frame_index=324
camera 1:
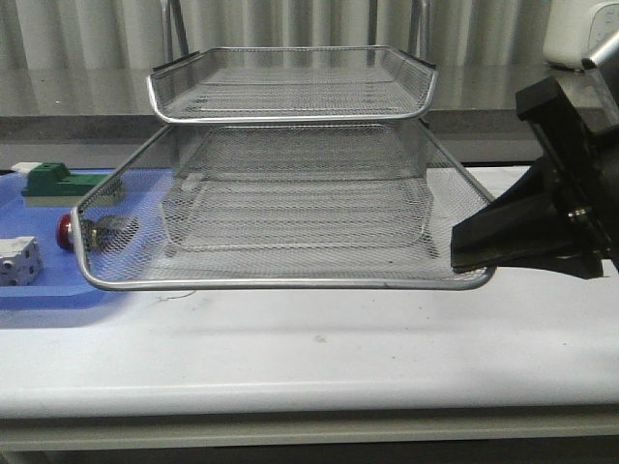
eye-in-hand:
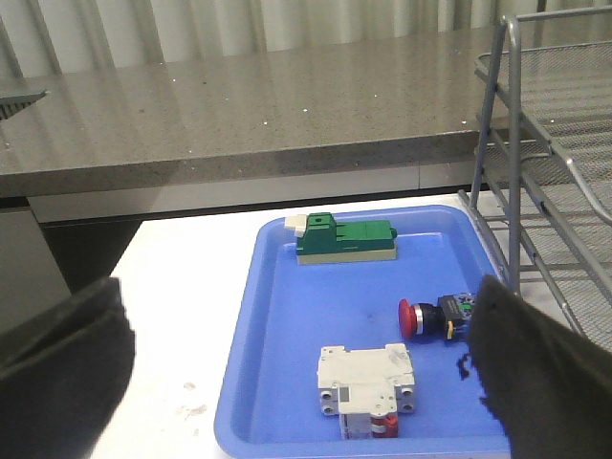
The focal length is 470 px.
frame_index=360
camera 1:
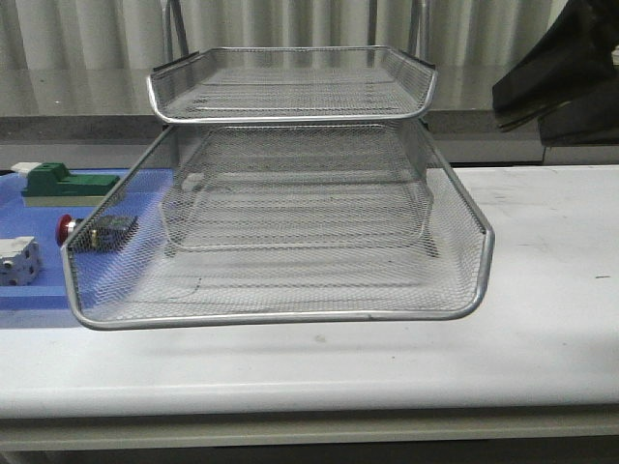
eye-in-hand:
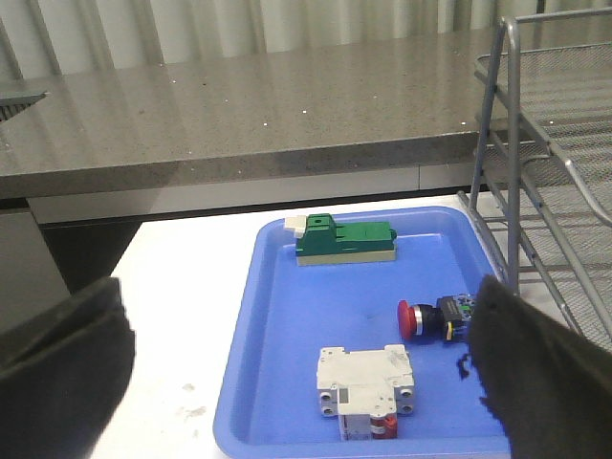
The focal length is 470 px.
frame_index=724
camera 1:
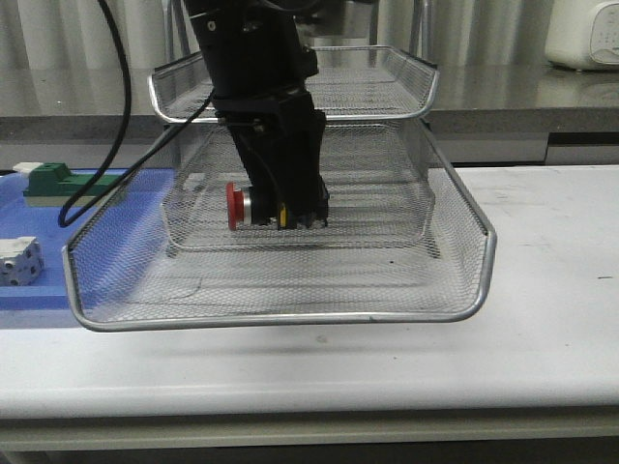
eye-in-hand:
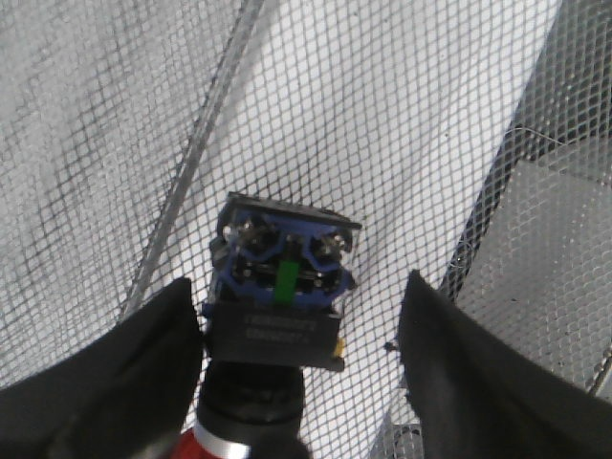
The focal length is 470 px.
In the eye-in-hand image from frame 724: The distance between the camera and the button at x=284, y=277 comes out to 12.1 cm.
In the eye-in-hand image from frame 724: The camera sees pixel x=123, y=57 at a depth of 20.5 cm.
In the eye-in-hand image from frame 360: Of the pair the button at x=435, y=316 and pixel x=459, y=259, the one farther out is pixel x=459, y=259.
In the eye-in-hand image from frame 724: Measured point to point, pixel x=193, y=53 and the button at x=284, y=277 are 13.0 cm apart.
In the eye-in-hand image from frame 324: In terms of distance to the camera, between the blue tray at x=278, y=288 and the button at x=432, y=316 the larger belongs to the blue tray.
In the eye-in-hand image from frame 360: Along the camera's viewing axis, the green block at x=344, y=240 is 54.4 cm out.
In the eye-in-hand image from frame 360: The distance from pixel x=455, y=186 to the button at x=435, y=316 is 28.7 cm.
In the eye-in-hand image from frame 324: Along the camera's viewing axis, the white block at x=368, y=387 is 36.2 cm out.
